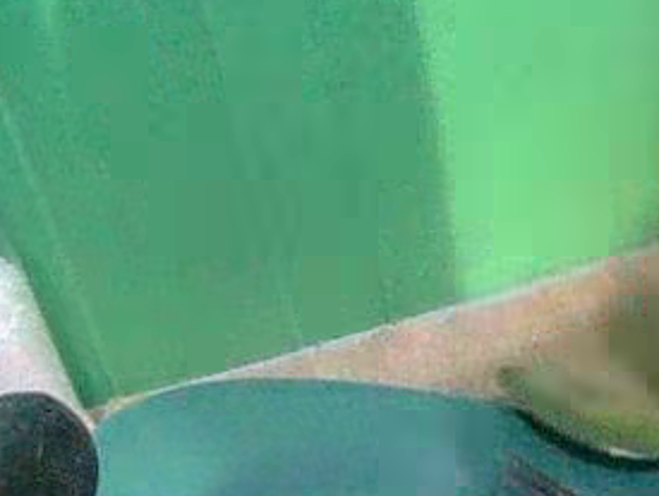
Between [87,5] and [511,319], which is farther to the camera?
[511,319]

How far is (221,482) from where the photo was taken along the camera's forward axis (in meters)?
0.218

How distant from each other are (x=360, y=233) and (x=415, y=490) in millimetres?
164

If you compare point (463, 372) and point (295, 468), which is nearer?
point (295, 468)

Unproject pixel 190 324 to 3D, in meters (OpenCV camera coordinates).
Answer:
(-0.058, 0.033, 0.405)

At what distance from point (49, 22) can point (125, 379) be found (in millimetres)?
147

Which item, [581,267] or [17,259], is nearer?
[17,259]

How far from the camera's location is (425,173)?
40.0cm

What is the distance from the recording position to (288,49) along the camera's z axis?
370 mm

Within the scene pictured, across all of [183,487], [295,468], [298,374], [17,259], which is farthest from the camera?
[298,374]

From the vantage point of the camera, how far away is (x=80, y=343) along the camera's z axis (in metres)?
0.398

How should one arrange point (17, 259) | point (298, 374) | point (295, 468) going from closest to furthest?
1. point (295, 468)
2. point (17, 259)
3. point (298, 374)

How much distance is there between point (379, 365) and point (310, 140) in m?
0.095

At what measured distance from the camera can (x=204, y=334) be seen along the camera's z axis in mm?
408

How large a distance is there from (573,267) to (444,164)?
80 mm

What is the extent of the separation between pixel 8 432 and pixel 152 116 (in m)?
0.297

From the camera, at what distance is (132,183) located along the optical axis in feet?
1.235

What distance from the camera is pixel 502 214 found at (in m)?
0.415

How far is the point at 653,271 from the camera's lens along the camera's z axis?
1.374ft

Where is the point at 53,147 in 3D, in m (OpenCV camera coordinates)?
(-0.102, -0.036, 0.365)

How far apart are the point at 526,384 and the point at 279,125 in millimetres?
141

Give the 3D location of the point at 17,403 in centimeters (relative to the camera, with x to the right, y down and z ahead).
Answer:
(-2.8, 1.4, 8.7)

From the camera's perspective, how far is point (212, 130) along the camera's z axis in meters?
0.375
